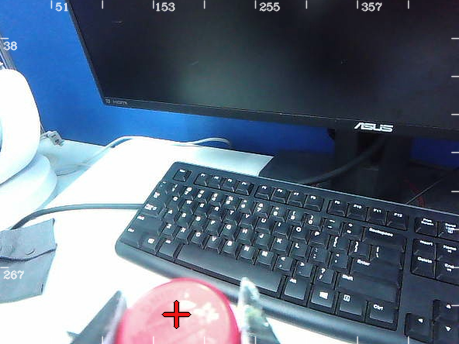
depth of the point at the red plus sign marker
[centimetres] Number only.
8.8

